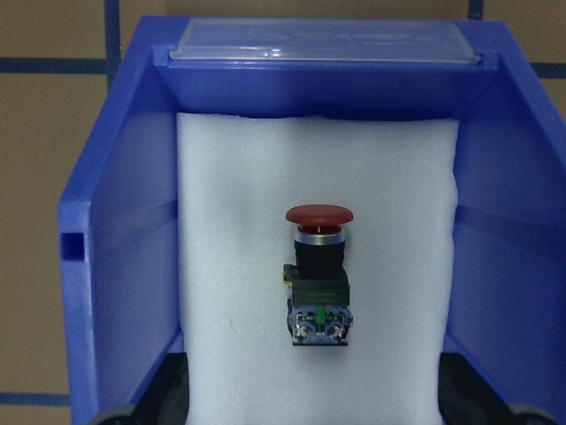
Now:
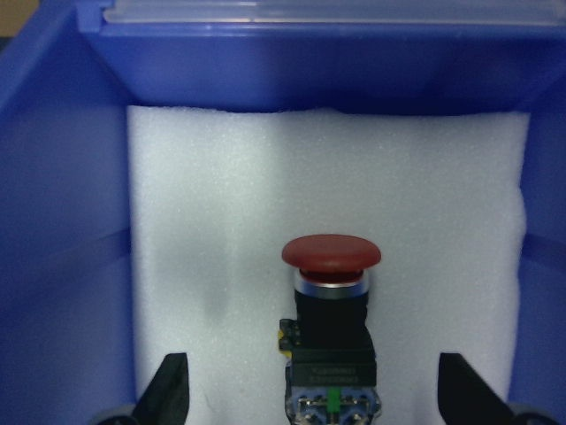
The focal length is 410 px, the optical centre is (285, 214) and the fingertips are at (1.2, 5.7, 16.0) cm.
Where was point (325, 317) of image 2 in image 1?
[315, 258]
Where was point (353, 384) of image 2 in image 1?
[333, 304]
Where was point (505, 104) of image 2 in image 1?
[442, 114]
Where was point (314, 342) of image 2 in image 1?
[308, 276]
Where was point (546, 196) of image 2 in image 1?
[469, 178]
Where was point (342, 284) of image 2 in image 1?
[327, 235]
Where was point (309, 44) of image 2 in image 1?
[305, 74]
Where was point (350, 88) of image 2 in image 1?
[333, 102]
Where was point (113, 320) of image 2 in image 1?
[167, 263]
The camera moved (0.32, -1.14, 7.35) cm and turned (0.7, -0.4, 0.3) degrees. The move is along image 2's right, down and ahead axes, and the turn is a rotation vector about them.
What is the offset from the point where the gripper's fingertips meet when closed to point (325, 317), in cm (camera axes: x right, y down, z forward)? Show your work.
Same point in image 1: (315, 258)
Lens distortion: small
Corrected for the turn = (315, 258) rotated by (-0.7, 0.4, -0.3) degrees = (318, 263)
Shift in y = 263 - 317 = -54 px
Pixels from centre = 263 - 214 = 49 px
Depth = (focal length × move down - pixels from centre × move ahead) / shift = (410 × (-1.14) - 49 × 7.35) / (-54) = (-467.4 - 360.15) / (-54) = -827.55 / (-54) = 15.3 cm
Right of the camera = (x - centre x) × depth / focal length = (325 - 285) × 15.3 / 410 = 1.5 cm
Down from the camera = (y - centre y) × depth / focal length = (317 - 214) × 15.3 / 410 = 3.8 cm
Offset = (right, down, depth) - fingertips = (1.5, 3.8, 15.3) - (1.2, 5.7, 16.0) = (0.3, -1.9, -0.7) cm
Between the fingers? no
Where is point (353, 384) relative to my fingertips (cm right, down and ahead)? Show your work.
Same point in image 1: (333, 304)
Lens distortion: small
Corrected for the turn = (333, 304) rotated by (-0.7, 0.4, -0.3) degrees = (337, 309)
Shift in y = 309 - 384 = -75 px
Pixels from centre = 309 - 214 = 95 px
Depth = (focal length × move down - pixels from centre × move ahead) / shift = (410 × (-1.14) - 95 × 7.35) / (-75) = (-467.4 - 698.25) / (-75) = -1165.65 / (-75) = 15.5 cm
Right of the camera = (x - centre x) × depth / focal length = (353 - 285) × 15.5 / 410 = 2.6 cm
Down from the camera = (y - centre y) × depth / focal length = (384 - 214) × 15.5 / 410 = 6.4 cm
Offset = (right, down, depth) - fingertips = (2.6, 6.4, 15.5) - (1.2, 5.7, 16.0) = (1.4, 0.7, -0.5) cm
Between the fingers? yes
